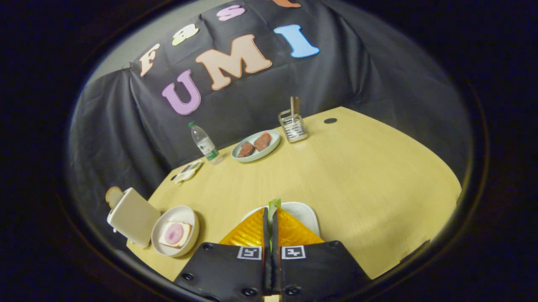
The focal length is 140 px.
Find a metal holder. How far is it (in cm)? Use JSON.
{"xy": [293, 125], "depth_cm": 47.3}
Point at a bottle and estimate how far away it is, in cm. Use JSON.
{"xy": [204, 142], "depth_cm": 55.1}
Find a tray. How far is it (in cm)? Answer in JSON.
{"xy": [303, 212], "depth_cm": 22.2}
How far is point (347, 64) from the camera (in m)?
0.53
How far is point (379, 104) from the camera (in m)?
0.62
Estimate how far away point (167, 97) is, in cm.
68.3
